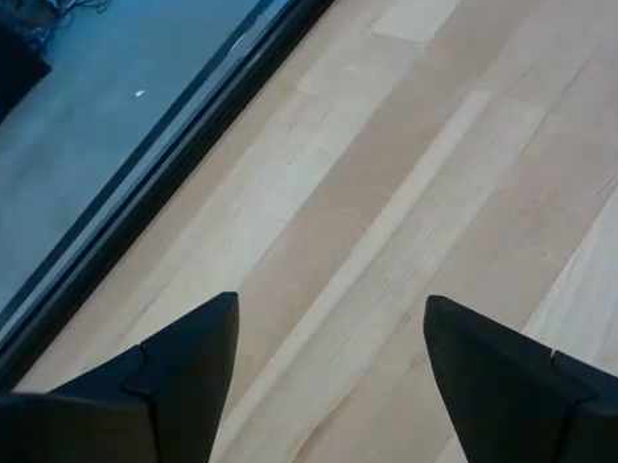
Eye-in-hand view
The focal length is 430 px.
Query: Tell me how far into the scene point <363, 416> sits, measured from the camera. Round it.
Result: about 21 cm
Query: Point <428, 90> — depth? Round it.
Result: about 28 cm
Query: At what distance from the camera does point <308, 396> appear? Round it.
Result: about 22 cm
Query: Tell me the distance from the viewpoint to point <584, 203>. Round it.
Result: about 22 cm
Query: What depth does the camera see point <83, 17> at? Round it.
Result: about 243 cm
Query: Now find how far point <584, 203> is from point <28, 83>. Round it.
Result: about 278 cm
Query: Check: point <27, 48> nearer than 300 cm to camera?
Result: yes
